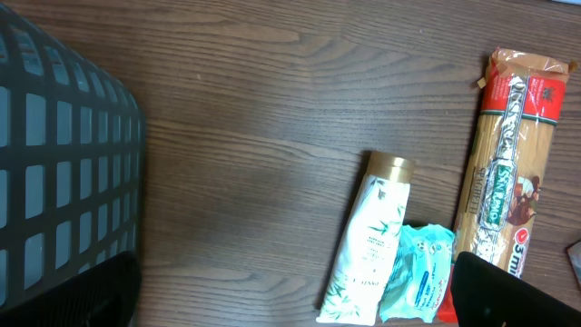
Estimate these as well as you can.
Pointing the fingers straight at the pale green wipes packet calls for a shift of 139 mm to the right and 205 mm down.
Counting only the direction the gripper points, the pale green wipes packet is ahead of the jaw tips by 163 mm.
